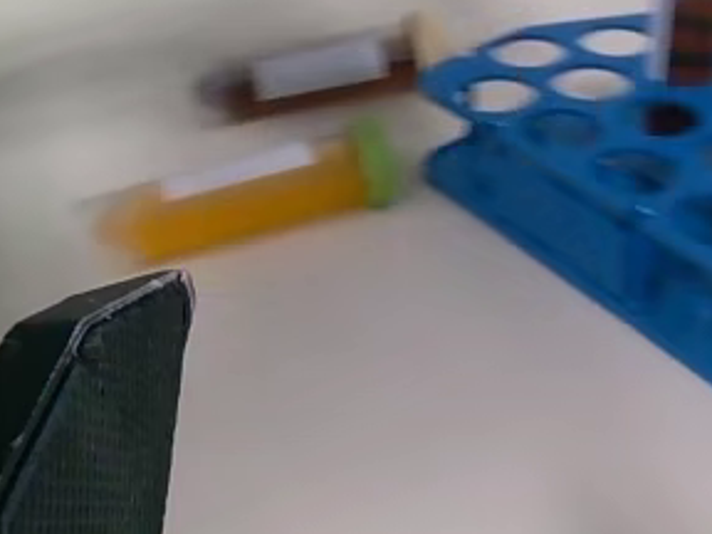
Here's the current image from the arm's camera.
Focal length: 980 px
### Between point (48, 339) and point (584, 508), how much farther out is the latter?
My estimate is 7.8 inches.

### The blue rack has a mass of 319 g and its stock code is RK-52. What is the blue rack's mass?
The blue rack's mass is 319 g.

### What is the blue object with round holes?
It is a rack for holding tubes.

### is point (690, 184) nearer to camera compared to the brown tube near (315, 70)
yes

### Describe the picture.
A dark gripper finger is at the left over a pale surface, with two blurry capped tubes lying down, one orange-yellow and one dark reddish-brown, beside a blue rack that holds another dark tube.

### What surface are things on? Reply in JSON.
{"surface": "plain white or pale tabletop"}

